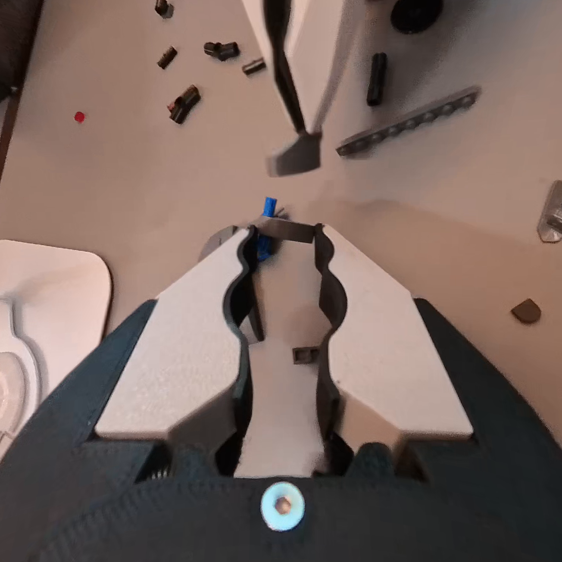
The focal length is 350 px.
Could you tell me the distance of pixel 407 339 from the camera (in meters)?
0.082

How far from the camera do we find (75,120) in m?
0.280

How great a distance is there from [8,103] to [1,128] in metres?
0.025

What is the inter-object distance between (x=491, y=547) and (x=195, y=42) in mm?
285

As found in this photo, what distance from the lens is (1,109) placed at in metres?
0.334

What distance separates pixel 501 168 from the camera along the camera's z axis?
0.144m

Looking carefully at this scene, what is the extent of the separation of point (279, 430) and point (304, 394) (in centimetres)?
2.2

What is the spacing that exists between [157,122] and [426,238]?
0.641 ft

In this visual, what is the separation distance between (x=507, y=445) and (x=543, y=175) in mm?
124

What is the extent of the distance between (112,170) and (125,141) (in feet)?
0.077

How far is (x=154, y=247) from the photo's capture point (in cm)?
22.5

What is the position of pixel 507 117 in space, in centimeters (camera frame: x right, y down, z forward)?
(9.8, -7.1, 14.5)

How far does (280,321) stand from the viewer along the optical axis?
0.181 metres

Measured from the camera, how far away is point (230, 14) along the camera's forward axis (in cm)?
22.0

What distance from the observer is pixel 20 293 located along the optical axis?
27.6cm

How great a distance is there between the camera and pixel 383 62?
165 mm

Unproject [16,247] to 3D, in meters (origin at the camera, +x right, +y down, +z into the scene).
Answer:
(-0.217, -0.029, 0.287)

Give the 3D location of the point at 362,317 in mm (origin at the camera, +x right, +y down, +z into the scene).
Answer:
(21, 9, 88)
